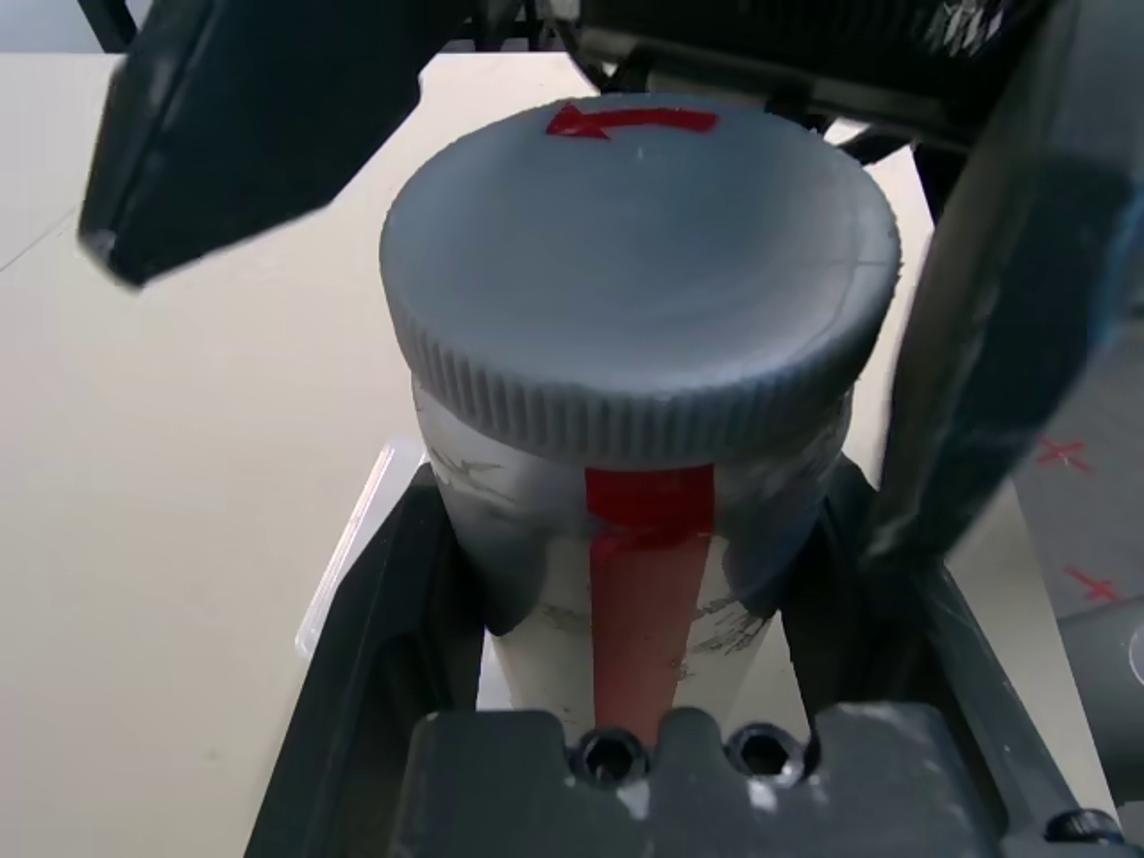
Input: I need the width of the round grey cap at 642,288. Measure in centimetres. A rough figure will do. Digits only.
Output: 5
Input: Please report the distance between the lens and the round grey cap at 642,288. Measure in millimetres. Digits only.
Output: 66
